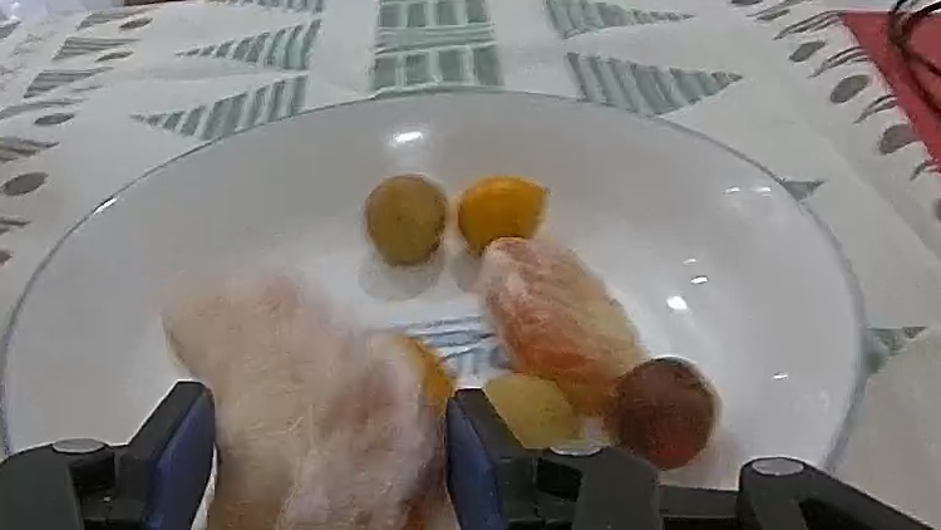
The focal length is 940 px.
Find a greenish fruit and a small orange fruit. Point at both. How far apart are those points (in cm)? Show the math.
Greenish fruit: pixel (407, 220), depth ≈ 27.9 cm
Small orange fruit: pixel (503, 210), depth ≈ 27.4 cm
Difference in the image plane ≈ 2.9 cm
Depth difference = 27.9 - 27.4 = 0.5 cm
Straight-line distance = √(difference in the image plane² + depth difference²) = √(2.9² + 0.5²) = 2.9 cm
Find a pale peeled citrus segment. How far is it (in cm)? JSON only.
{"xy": [325, 471], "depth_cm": 12.3}
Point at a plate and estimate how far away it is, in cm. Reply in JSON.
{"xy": [745, 232], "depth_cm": 23.4}
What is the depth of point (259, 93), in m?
0.410
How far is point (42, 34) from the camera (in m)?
0.537
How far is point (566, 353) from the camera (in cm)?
21.6
